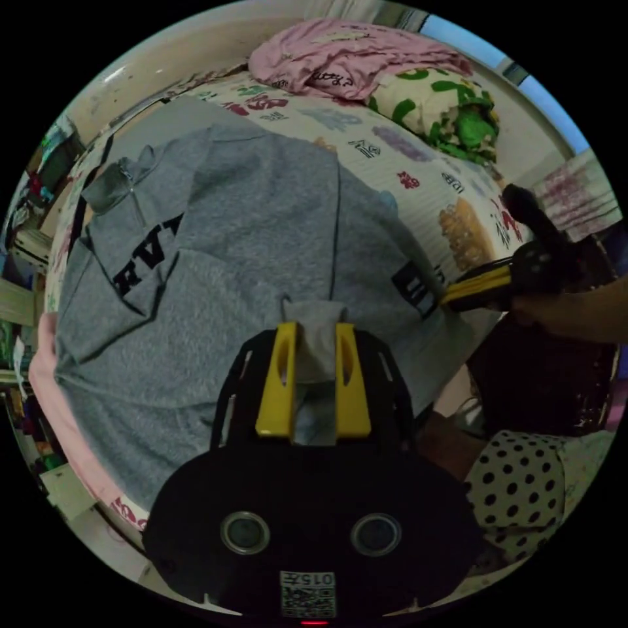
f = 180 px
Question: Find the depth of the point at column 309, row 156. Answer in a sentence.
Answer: The point at column 309, row 156 lies at roughly 31.9 centimeters from the camera.

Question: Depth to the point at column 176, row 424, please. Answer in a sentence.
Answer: The distance between the camera and the point at column 176, row 424 comes out to 22.3 centimeters.

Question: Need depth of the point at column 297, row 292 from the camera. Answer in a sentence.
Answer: From where the picture was taken, the point at column 297, row 292 is about 27.7 centimeters away.

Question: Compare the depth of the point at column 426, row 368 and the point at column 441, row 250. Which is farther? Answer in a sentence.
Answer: Between the point at column 426, row 368 and the point at column 441, row 250, the greater distance from the camera belongs to the point at column 441, row 250.

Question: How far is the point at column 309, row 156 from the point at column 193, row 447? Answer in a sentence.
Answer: In the real scene, the point at column 309, row 156 and the point at column 193, row 447 are separated by 62.2 centimeters, point to point.

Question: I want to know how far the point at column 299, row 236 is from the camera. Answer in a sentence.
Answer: The range from the camera to the point at column 299, row 236 is 28.9 centimeters.

